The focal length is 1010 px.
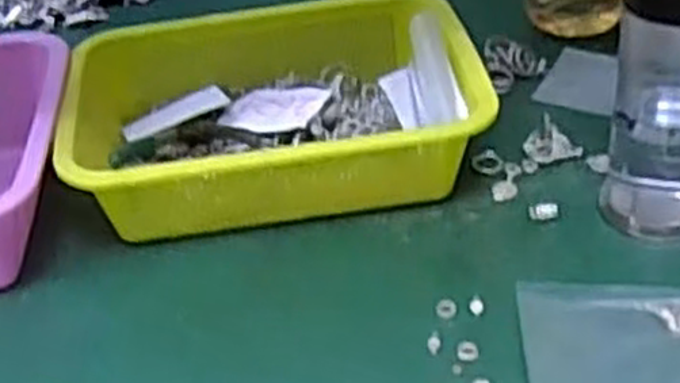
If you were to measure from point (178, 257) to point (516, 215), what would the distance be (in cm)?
21.3

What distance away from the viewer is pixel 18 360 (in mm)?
556

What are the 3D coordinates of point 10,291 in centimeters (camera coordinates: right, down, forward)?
(-20.1, 6.1, 60.2)

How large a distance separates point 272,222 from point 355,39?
0.549ft

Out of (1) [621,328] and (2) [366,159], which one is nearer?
(1) [621,328]

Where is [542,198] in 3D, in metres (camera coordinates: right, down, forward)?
(0.128, 0.004, 0.645)

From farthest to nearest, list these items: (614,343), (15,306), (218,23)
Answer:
(218,23), (15,306), (614,343)

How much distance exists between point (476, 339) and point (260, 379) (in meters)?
0.12

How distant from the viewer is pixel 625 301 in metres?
0.56

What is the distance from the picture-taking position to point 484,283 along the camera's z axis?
57.8 centimetres

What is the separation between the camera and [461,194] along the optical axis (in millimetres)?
649

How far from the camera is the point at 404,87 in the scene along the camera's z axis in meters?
0.62

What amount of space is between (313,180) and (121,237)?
0.12 meters

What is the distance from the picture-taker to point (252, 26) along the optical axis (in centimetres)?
71.6

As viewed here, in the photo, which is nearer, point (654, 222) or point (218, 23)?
point (654, 222)

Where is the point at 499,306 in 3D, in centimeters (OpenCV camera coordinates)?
(8.8, 6.4, 56.0)

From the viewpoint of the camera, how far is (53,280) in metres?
0.61

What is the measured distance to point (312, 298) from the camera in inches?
23.11

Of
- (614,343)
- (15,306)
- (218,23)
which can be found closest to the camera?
(614,343)

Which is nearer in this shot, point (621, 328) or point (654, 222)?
point (621, 328)

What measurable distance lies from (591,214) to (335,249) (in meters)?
0.16

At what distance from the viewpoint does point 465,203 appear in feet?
2.11

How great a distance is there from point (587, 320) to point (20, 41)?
1.478 feet
